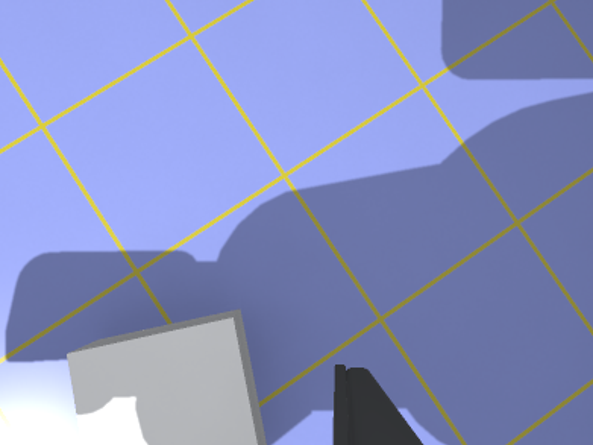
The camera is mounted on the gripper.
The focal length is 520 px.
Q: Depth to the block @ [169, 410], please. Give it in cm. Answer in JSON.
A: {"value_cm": 8.7}
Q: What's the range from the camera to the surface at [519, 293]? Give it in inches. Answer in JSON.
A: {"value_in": 4.1}
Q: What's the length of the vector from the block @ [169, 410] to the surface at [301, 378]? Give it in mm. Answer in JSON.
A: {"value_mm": 27}
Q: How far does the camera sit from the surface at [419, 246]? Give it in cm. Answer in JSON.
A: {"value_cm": 10.4}
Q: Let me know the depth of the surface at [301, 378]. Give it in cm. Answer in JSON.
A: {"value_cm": 10.2}
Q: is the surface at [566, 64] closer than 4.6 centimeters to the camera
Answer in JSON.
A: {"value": false}
